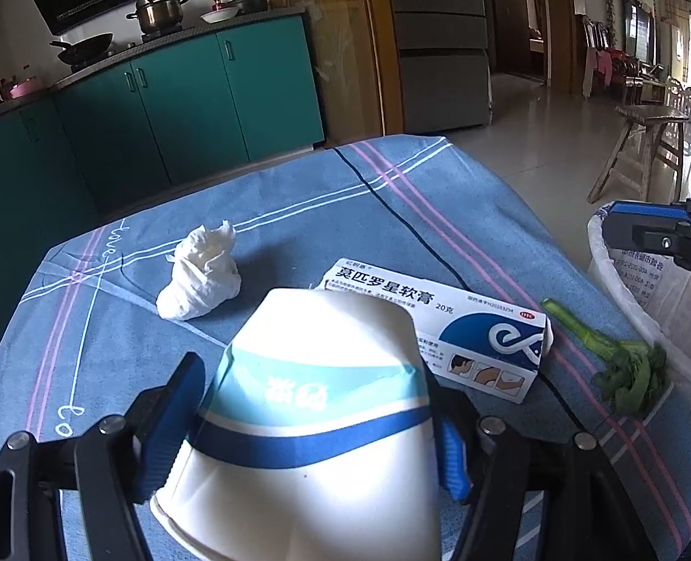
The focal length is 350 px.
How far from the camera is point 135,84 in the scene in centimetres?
116.9

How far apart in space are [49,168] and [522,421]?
1586 mm

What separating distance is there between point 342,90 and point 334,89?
3.61 inches

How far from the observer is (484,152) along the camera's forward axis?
1611 millimetres

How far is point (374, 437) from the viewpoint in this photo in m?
0.079

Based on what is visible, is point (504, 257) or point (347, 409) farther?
point (504, 257)

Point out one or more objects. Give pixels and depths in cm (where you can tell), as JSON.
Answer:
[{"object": "crumpled white tissue", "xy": [203, 280], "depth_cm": 20.4}, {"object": "white printed bag", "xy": [663, 313]}, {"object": "green vegetable stalk", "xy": [624, 364]}, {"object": "blue tablecloth", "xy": [293, 212], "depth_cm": 32.7}]

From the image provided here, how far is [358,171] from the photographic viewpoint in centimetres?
36.8

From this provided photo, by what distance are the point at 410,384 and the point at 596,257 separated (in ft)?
0.905

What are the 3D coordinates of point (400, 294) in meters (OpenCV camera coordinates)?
(0.031, 0.008, 0.194)

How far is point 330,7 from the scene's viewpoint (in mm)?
1103

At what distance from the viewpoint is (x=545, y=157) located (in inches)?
60.95

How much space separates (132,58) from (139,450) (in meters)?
1.706

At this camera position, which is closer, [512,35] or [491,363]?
[491,363]

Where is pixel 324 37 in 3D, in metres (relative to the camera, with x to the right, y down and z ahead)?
(-0.059, -1.086, 1.272)

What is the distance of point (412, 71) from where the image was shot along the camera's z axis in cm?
150.8

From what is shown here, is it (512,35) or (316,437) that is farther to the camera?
(512,35)

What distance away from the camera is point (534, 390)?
164 mm
